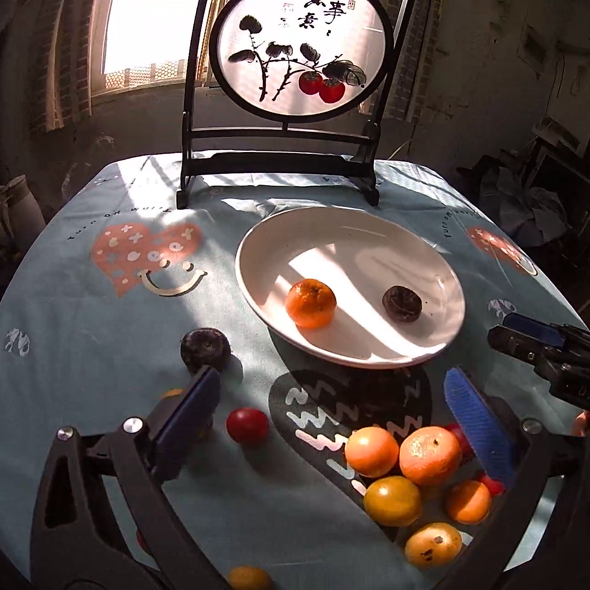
Width-wise, the big orange at 310,300 comes in at 4.3 cm.
Looking through the camera, the yellow fruit at 393,503 is about 13.6 cm away.
Seen from the camera, the big orange at 310,300 lies at a depth of 23.6 cm.
